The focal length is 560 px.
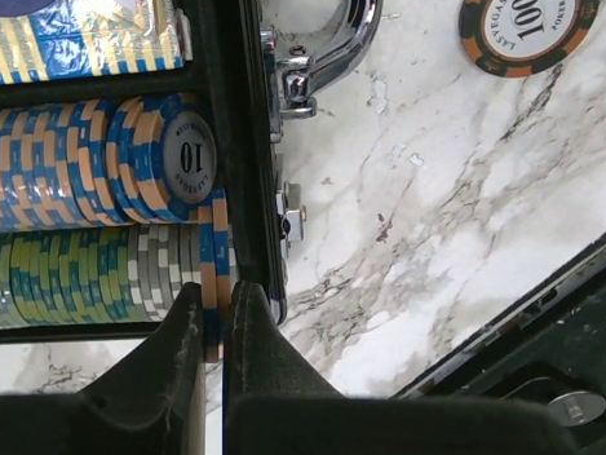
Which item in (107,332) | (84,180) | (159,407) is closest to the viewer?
(159,407)

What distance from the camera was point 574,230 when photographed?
23.2 cm

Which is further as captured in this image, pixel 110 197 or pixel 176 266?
pixel 176 266

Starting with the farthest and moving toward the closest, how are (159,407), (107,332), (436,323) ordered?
(436,323) → (107,332) → (159,407)

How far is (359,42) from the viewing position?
6.48 inches

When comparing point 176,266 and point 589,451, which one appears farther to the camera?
point 589,451

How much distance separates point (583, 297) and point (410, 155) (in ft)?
0.371

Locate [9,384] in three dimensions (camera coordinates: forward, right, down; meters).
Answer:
(0.285, -0.157, 0.084)

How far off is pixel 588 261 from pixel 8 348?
0.885ft

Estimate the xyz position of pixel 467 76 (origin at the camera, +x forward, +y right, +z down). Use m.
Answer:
(0.189, 0.053, -0.049)

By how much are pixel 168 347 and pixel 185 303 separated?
28mm

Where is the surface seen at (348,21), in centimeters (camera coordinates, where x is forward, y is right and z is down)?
(16.7, 1.3, -6.1)

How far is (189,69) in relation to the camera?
154 millimetres

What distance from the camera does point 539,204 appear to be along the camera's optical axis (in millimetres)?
223

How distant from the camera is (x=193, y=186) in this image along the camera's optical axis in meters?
0.168

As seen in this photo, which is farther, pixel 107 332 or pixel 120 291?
pixel 107 332

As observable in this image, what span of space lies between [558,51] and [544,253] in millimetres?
90

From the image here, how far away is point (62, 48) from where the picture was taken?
0.475 ft

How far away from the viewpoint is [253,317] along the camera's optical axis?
4.47 inches

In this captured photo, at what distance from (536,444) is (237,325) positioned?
0.080m

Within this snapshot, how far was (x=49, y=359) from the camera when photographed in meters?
0.272

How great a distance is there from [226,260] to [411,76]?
9.7 cm

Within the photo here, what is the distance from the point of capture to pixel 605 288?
0.254m
